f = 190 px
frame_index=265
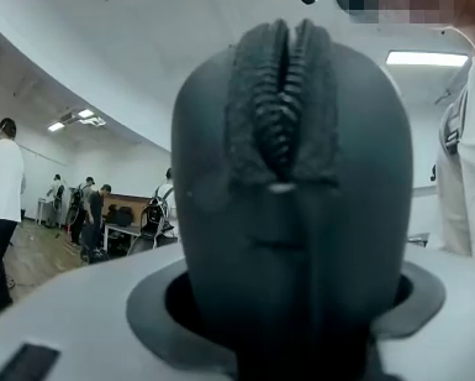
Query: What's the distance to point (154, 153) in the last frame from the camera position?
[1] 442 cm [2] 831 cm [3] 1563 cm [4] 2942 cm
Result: 1
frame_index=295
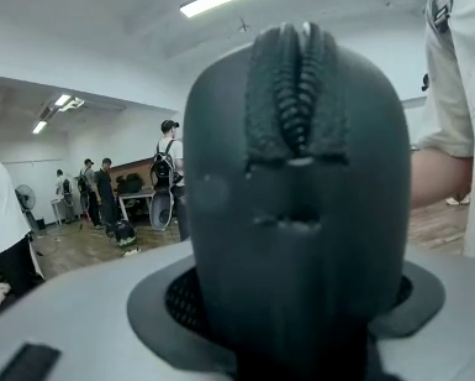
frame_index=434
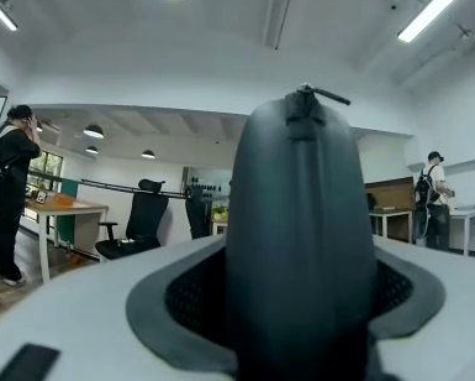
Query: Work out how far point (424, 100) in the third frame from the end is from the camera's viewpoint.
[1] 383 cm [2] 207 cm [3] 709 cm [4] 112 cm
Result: 2
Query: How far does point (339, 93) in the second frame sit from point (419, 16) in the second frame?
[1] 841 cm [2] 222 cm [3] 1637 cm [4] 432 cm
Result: 4
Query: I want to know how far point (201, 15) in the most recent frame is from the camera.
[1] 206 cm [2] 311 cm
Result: 1
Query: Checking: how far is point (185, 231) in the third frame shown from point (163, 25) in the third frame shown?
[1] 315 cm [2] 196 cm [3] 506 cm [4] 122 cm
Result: 1
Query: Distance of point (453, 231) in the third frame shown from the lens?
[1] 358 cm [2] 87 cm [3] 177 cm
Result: 3
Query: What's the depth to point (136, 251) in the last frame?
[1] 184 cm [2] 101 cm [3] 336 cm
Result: 1
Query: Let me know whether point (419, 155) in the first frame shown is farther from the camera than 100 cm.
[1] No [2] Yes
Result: 2
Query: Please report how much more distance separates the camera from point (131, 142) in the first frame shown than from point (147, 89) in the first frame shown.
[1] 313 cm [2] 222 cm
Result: 2
